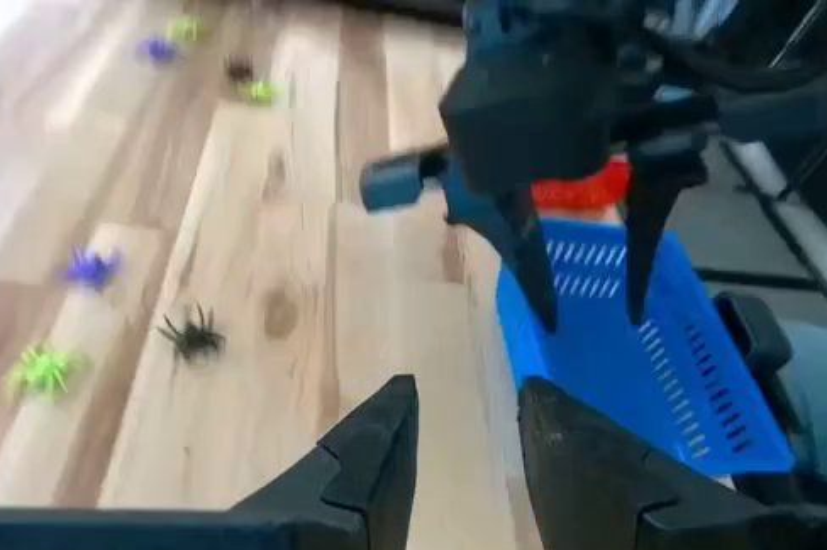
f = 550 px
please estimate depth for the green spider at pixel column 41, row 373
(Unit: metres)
Approximately 0.256 m
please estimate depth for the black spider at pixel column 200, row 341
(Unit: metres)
Approximately 0.287 m
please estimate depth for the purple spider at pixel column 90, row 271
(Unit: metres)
Approximately 0.298 m
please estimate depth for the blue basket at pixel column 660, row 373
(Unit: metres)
Approximately 0.327 m
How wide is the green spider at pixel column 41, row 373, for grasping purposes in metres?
Approximately 0.026 m
